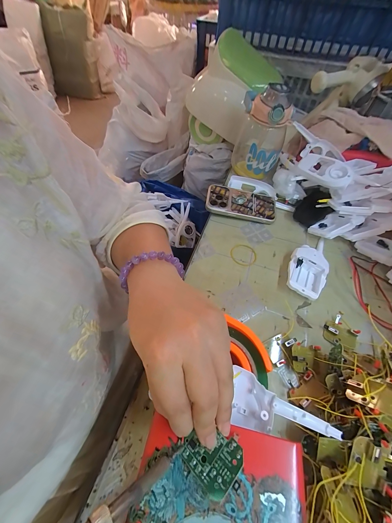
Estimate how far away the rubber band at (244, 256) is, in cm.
39.1
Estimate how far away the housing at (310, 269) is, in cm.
36.9
